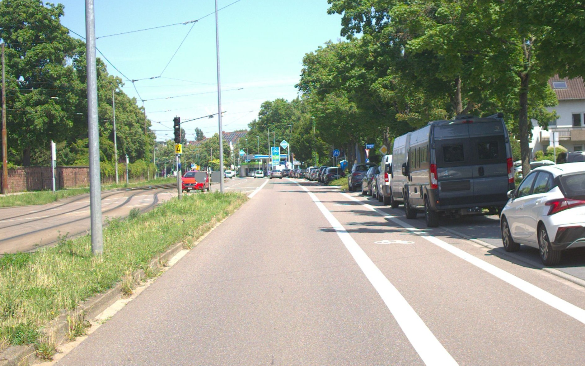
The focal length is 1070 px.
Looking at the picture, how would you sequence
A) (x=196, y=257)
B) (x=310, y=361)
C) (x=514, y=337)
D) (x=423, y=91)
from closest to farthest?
(x=310, y=361) < (x=514, y=337) < (x=196, y=257) < (x=423, y=91)

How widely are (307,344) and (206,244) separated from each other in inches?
454

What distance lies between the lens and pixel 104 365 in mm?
8377

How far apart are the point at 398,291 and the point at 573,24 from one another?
9242 mm

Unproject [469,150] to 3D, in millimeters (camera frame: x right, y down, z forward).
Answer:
(4233, -770, 25534)

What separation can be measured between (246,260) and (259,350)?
869 cm

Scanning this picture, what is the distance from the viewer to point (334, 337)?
9.74 meters

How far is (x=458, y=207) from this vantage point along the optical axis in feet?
83.2

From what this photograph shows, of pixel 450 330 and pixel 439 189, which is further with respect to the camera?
pixel 439 189

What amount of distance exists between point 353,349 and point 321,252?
10.2 metres

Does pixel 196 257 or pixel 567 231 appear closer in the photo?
pixel 567 231

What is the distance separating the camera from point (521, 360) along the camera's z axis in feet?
28.2

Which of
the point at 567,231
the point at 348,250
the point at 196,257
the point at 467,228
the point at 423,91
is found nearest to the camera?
the point at 567,231

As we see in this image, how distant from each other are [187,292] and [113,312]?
70.3 inches

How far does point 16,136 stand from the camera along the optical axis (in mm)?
76592

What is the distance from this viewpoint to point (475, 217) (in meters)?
26.2

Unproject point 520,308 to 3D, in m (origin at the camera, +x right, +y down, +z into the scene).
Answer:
(2.48, 1.35, 11.61)

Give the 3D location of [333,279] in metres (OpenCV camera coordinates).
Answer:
(0.56, 1.32, 14.68)

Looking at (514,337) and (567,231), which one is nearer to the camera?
(514,337)

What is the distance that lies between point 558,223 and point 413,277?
228cm

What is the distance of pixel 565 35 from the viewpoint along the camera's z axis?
67.3ft

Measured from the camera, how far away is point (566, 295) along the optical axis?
12.7 meters

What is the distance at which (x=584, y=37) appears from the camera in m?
20.2
